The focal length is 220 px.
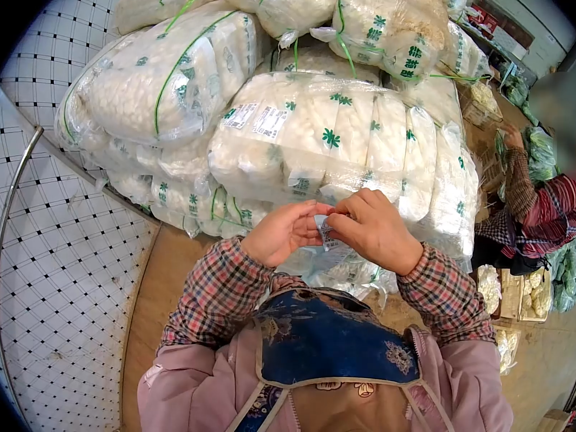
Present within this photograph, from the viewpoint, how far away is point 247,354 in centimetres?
20.6

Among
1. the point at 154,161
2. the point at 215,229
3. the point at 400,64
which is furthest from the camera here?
the point at 215,229

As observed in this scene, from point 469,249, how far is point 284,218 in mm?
402

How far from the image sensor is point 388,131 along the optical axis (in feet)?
1.192

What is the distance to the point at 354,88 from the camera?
0.385m

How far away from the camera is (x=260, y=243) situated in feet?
0.812

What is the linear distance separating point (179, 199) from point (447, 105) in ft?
2.680

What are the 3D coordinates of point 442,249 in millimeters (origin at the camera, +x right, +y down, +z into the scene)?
(339, 69, 399)

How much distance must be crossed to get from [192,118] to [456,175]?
50.1 centimetres

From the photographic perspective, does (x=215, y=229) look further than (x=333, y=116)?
Yes

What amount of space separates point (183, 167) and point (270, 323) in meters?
0.351

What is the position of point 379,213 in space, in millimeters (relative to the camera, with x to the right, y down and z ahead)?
(101, -4, 234)

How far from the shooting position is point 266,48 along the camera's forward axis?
0.479m

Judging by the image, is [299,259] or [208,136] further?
[299,259]

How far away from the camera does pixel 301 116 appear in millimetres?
377

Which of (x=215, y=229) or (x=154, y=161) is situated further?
(x=215, y=229)

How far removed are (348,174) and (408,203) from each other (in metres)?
0.114

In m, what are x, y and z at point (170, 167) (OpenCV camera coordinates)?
(-0.252, -0.107, 0.422)

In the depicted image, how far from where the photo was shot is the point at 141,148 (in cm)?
41.0

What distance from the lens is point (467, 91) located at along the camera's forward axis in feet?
4.857

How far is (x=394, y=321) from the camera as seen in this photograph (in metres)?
1.109

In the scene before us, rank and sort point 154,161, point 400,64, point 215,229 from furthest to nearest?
1. point 215,229
2. point 154,161
3. point 400,64

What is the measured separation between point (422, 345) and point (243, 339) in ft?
0.756
